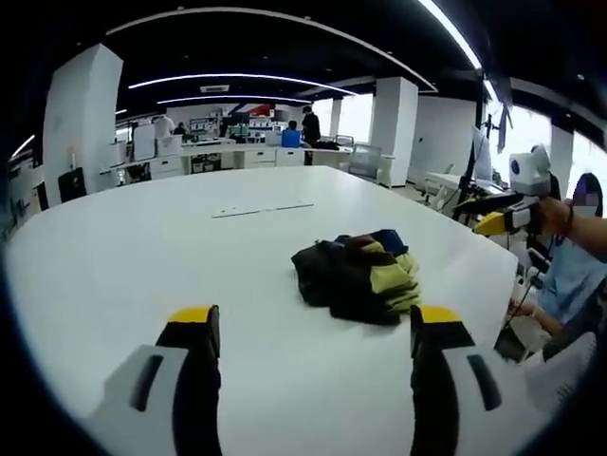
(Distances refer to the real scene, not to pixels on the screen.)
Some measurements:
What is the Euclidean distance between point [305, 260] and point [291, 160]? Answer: About 235.4 centimetres.
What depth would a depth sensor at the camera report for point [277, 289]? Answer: Roughly 27.1 centimetres from the viewpoint.
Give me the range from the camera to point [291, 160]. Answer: Its depth is about 246.8 centimetres.
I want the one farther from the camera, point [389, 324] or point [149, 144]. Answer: Point [149, 144] is further.
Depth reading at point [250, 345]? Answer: Estimated at 18.2 centimetres.
